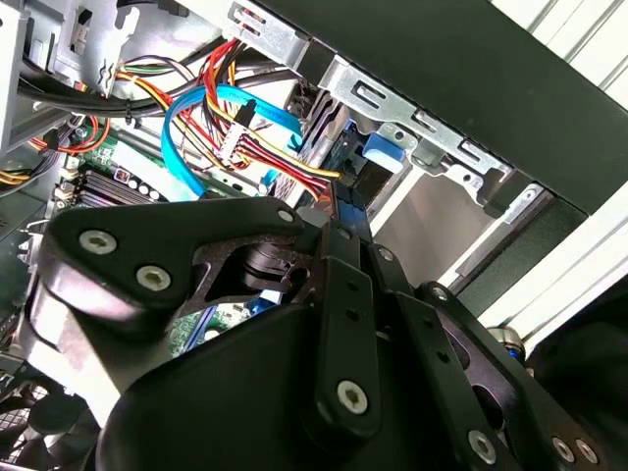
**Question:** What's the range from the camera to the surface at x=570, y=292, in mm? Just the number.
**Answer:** 403

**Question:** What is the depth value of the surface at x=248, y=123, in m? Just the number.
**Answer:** 0.146

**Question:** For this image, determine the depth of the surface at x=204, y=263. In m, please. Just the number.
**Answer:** 0.095

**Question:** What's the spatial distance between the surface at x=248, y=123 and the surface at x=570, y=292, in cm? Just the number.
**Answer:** 40.4

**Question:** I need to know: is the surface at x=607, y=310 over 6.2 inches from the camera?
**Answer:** yep

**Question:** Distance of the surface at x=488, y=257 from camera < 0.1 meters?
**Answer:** nope

